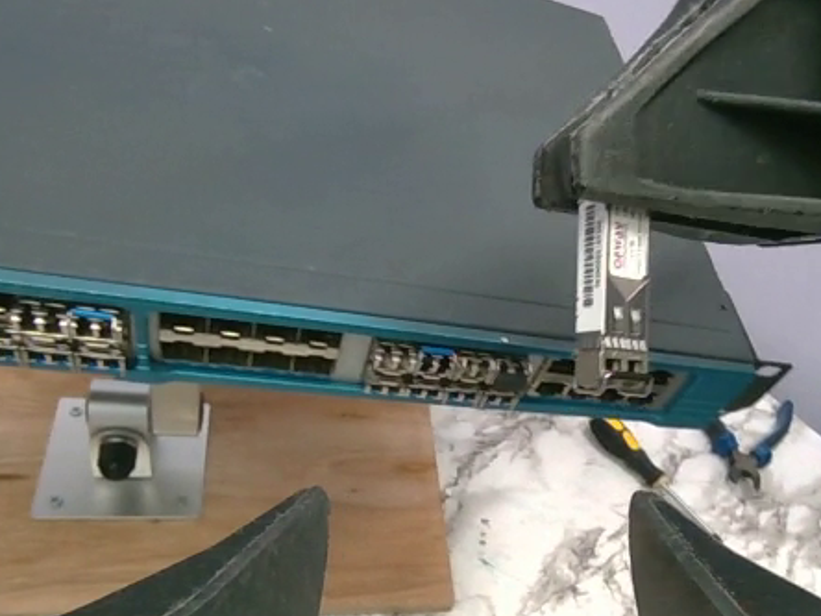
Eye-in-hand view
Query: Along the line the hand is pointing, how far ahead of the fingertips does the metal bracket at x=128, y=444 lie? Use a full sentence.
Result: Looking down the gripper's axis, the fingertips are behind the metal bracket at x=128, y=444 by 0.198 meters.
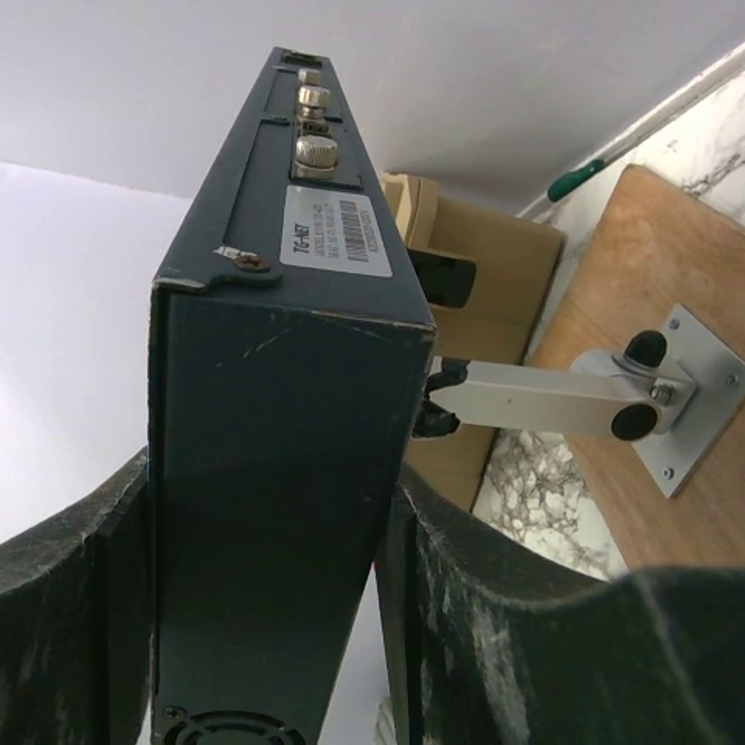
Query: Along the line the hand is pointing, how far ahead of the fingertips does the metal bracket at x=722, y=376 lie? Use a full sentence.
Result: Looking down the gripper's axis, the fingertips are behind the metal bracket at x=722, y=376 by 0.160 meters.
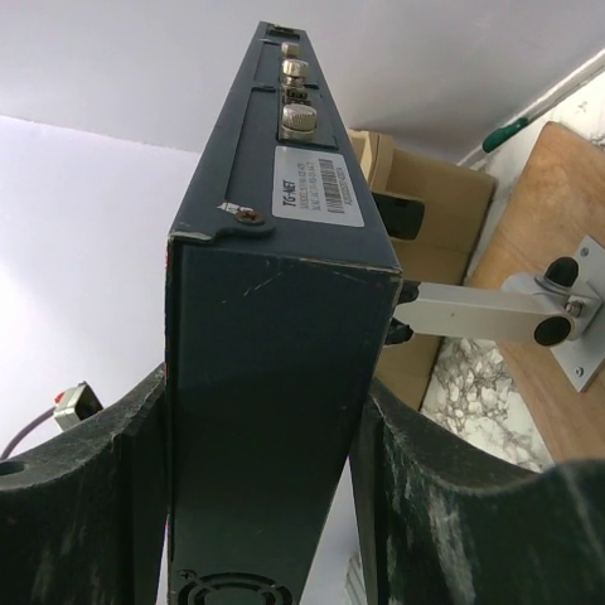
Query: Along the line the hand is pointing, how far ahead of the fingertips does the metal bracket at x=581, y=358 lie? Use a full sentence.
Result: Looking down the gripper's axis, the fingertips are behind the metal bracket at x=581, y=358 by 0.148 meters.
